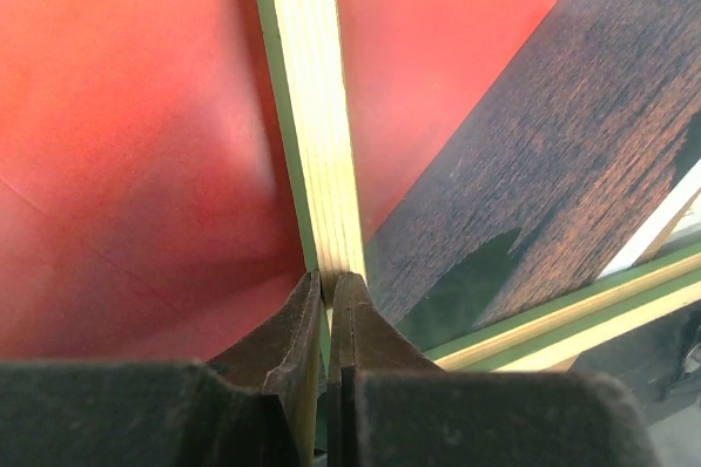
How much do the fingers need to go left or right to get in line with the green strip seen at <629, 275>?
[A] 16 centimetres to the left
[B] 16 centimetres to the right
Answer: B
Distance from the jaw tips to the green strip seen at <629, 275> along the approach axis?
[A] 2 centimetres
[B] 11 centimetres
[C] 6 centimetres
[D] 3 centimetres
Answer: C
